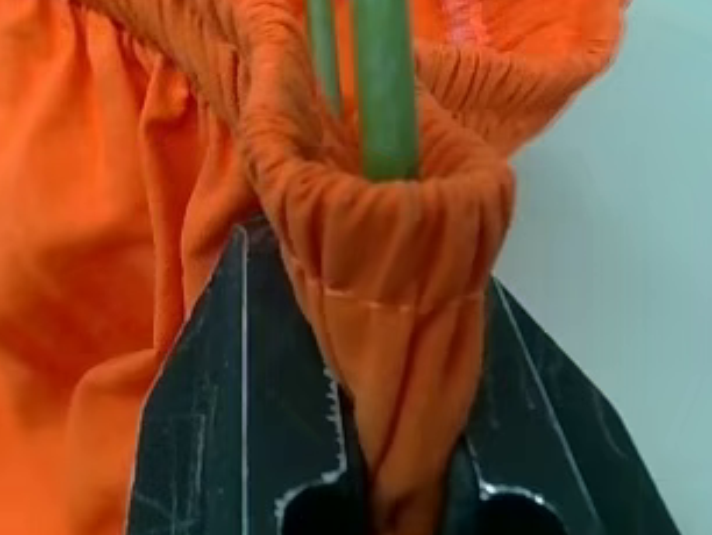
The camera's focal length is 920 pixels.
Along the camera's viewing axis, point 450,268 is 6.3 cm out.
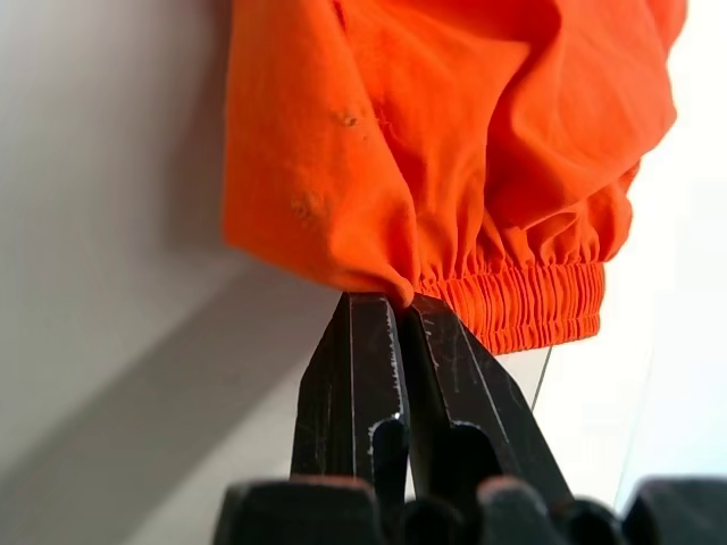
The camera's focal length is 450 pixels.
Along the camera's viewing axis, the waistband @ 534,300 is 12.0 cm out.
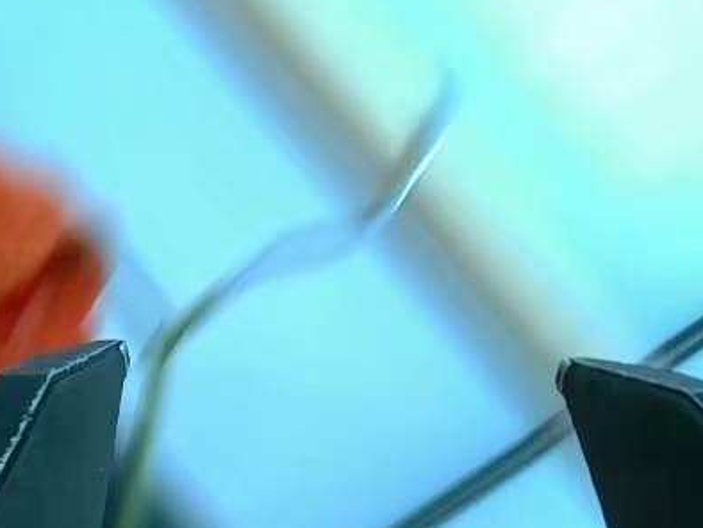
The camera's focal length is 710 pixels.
Along the camera's viewing axis, point 693,502 is 7.9 cm out.
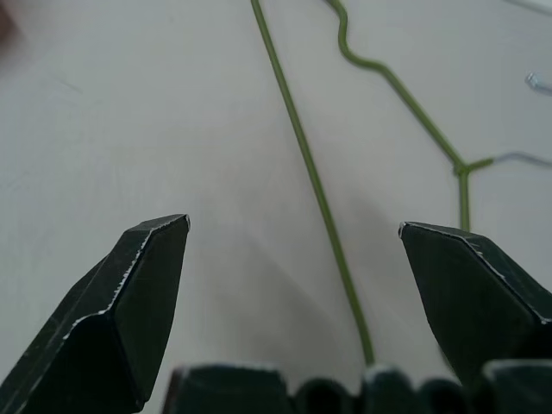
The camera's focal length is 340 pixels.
Along the camera's viewing axis, point 159,180 is 15.4 cm out.
